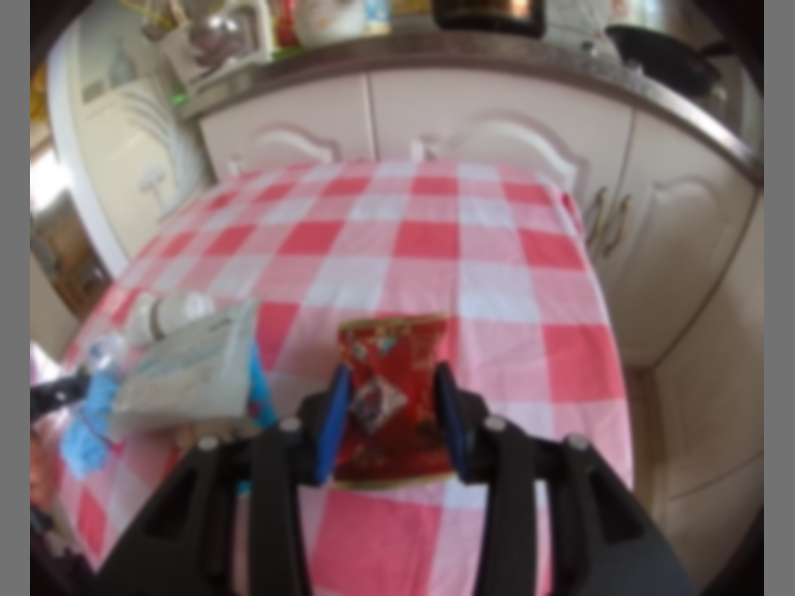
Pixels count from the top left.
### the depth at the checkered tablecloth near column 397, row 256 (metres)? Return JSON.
{"estimate_m": 0.225}

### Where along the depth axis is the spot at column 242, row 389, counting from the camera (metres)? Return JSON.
{"estimate_m": 0.110}

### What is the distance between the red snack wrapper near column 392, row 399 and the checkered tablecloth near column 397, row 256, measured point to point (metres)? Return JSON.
{"estimate_m": 0.140}

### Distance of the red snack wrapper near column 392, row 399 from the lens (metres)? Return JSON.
{"estimate_m": 0.107}

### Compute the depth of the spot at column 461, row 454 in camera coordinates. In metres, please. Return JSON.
{"estimate_m": 0.069}

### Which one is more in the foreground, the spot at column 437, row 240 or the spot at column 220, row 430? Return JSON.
{"estimate": "spot at column 220, row 430"}

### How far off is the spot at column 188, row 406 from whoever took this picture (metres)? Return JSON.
{"estimate_m": 0.099}

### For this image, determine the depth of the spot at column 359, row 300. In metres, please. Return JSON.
{"estimate_m": 0.197}

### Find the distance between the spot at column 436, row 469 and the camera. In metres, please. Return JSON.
{"estimate_m": 0.096}

